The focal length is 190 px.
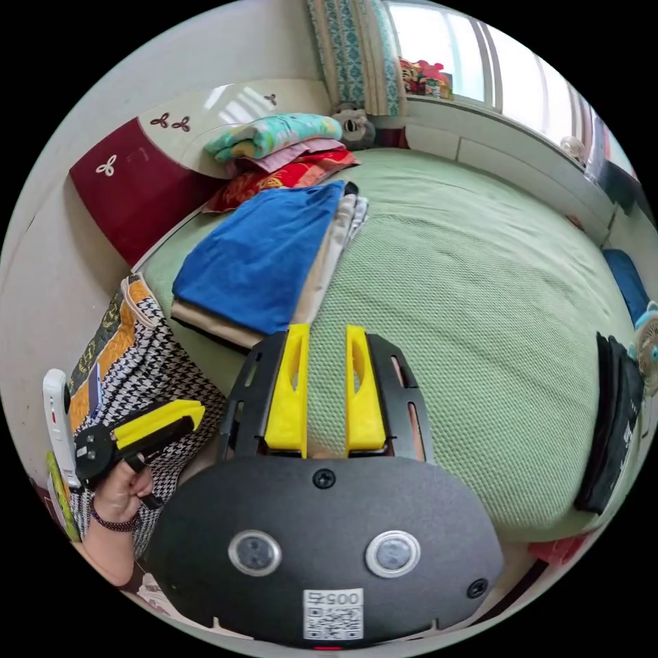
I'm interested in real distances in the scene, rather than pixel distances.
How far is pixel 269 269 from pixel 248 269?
3.3cm

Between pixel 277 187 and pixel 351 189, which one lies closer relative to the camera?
pixel 351 189

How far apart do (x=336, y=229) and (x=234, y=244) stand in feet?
0.524

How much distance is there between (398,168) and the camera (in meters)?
0.621

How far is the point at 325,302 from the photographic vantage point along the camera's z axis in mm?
301

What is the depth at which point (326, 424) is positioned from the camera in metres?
0.225

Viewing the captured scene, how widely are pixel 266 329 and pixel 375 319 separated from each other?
0.501 feet

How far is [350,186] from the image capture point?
0.309 meters

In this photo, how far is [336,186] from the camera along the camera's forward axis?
0.275 metres

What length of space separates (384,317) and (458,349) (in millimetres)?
119

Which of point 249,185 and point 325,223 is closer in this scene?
point 325,223

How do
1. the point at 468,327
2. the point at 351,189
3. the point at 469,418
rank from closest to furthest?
1. the point at 469,418
2. the point at 468,327
3. the point at 351,189

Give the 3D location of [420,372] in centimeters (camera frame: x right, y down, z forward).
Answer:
(11.5, 5.0, 22.8)

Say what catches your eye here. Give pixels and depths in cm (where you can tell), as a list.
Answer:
- houndstooth-and-orange bag (130, 356)
- green bed (466, 329): 24.3 cm
- blue t-shirt (260, 253): 26.0 cm

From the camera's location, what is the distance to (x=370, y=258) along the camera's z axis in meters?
0.326

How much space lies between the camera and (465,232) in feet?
1.123

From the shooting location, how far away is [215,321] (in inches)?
9.73

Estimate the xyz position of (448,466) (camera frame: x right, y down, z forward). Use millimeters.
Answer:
(138, 156, 167)
